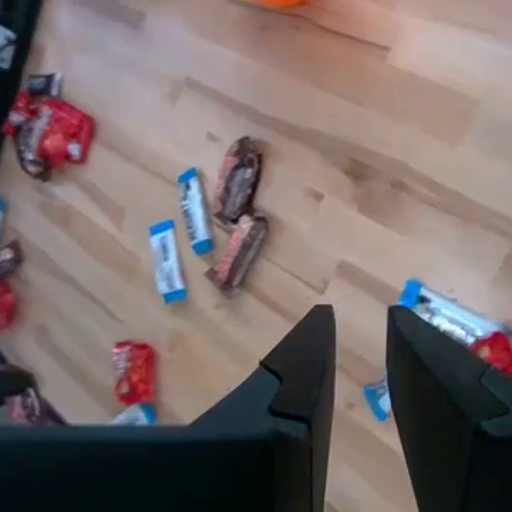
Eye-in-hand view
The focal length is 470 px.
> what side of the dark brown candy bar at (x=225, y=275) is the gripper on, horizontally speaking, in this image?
right
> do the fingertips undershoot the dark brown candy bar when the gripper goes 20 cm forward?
Yes.
